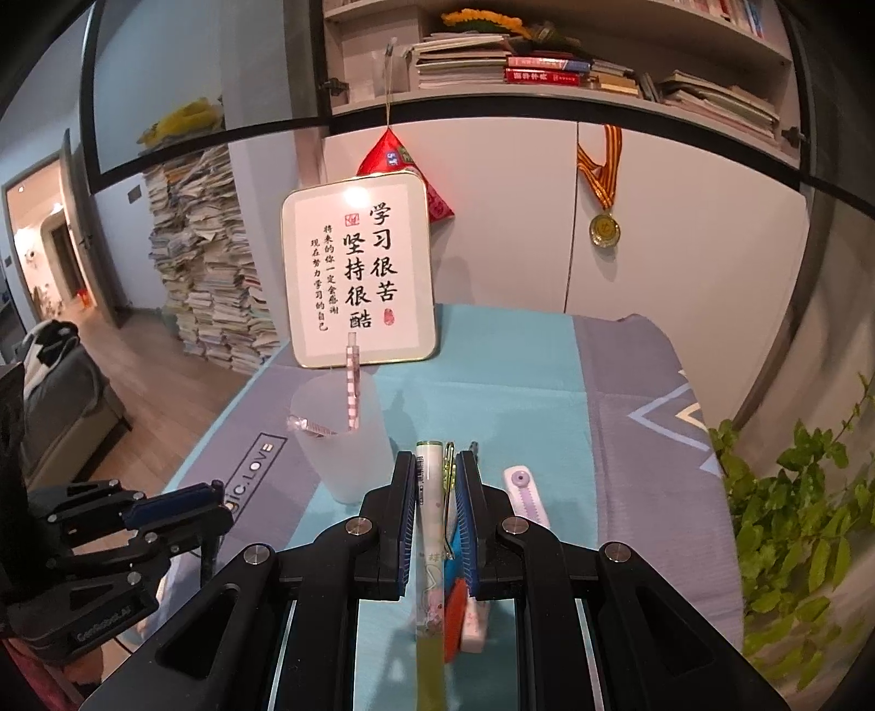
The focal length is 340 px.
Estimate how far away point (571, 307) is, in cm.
64.7
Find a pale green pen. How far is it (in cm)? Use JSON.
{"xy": [430, 525], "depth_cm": 10.7}
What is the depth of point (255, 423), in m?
0.357
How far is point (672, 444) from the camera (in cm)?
28.8
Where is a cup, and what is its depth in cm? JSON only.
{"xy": [342, 438], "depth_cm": 22.1}
